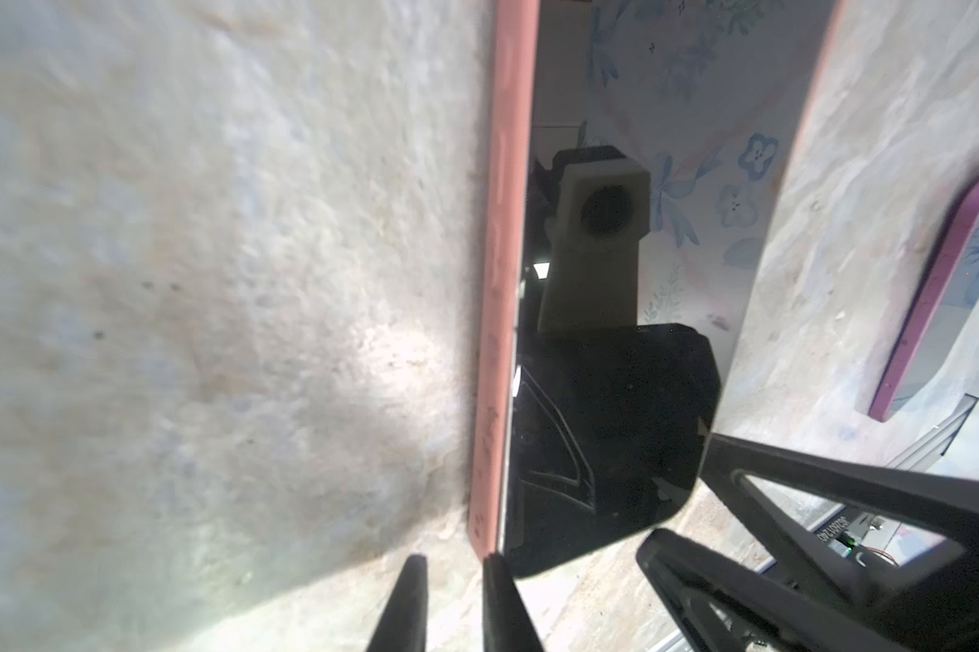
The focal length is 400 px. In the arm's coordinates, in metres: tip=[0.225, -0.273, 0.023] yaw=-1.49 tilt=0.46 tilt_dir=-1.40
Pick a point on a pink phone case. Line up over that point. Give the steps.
Pink phone case: at (486, 503)
Spot straight below the gripper: (426, 531)
Offset right in the image ≈ 0.012 m
Offset up in the image ≈ 0.011 m
Image right, in the arm's axes = (cos(yaw), sin(yaw)) = (cos(-1.49), sin(-1.49)) = (0.081, -0.997)
Image up, in the arm's axes = (-sin(yaw), cos(yaw)) = (0.997, 0.081)
Move = offset right × image right + offset up × image up = 0.012 × (0.081, -0.997) + 0.011 × (0.997, 0.081) = (0.012, -0.011) m
Target = tip + move = (0.225, -0.273) + (0.012, -0.011) = (0.237, -0.284) m
Distance to move = √(0.012² + (-0.011)²) = 0.016 m
Lined up already (within 0.02 m)? 0.016 < 0.02, so yes
